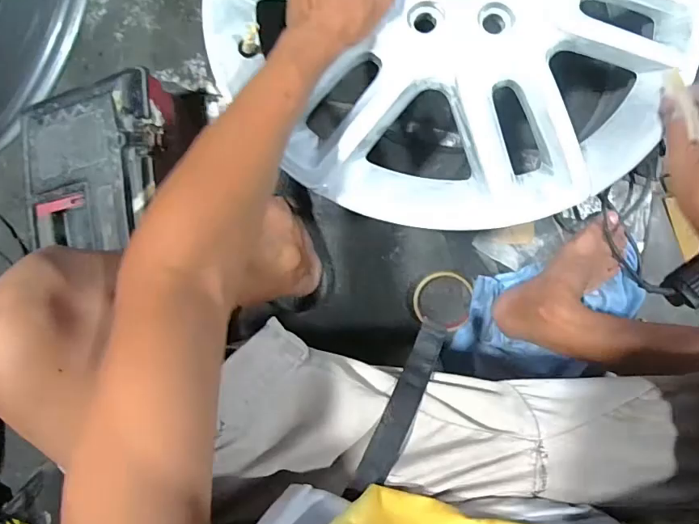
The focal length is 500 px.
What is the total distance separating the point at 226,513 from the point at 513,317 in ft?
1.49

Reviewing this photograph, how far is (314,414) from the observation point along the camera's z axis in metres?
0.36

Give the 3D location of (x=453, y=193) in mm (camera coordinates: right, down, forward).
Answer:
(96, -65, 457)

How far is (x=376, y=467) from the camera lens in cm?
33.5

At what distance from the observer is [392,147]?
0.68 metres

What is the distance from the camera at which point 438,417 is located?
379 millimetres

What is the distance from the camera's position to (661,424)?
33.2 centimetres

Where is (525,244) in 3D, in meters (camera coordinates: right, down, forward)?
(0.248, -0.025, 0.672)

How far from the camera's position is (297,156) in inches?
18.48

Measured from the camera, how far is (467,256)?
68.5 cm

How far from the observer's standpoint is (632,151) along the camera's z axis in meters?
0.42

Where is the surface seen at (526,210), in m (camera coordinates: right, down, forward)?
(0.162, -0.049, 0.440)

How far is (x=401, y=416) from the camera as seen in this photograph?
36.6 centimetres
